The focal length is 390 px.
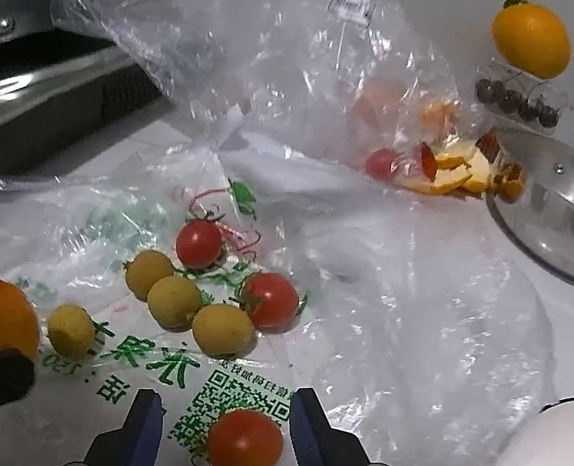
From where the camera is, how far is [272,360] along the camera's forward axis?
0.180 meters

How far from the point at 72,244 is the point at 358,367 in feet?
0.601

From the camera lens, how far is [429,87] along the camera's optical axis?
0.364 metres

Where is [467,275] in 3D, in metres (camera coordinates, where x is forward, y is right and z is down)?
(0.163, 0.081, 0.016)

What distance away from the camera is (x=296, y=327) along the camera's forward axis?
197 millimetres

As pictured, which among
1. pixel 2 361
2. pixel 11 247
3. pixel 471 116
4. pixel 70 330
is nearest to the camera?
pixel 2 361

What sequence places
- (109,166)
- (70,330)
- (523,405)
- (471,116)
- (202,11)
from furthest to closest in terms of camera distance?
1. (471,116)
2. (109,166)
3. (202,11)
4. (70,330)
5. (523,405)

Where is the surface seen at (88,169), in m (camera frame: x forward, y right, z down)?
(0.316, -0.173, -0.062)

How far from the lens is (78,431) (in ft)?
0.440

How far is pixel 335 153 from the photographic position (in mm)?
287

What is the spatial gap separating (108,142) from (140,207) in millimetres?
173

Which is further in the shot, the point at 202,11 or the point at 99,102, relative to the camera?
the point at 99,102

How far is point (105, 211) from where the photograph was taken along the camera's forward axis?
23.0 centimetres

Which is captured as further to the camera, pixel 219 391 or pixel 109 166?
pixel 109 166

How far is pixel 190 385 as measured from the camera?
0.537 ft

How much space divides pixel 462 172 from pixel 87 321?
11.79 inches

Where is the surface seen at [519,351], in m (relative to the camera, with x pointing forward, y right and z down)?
(0.135, 0.097, 0.043)

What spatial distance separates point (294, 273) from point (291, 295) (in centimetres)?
1.7

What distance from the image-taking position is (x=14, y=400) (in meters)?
0.096

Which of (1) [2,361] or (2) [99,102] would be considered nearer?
(1) [2,361]

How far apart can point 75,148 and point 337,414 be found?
34.6 cm

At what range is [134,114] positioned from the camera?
427 mm

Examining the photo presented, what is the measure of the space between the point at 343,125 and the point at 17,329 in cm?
24.4
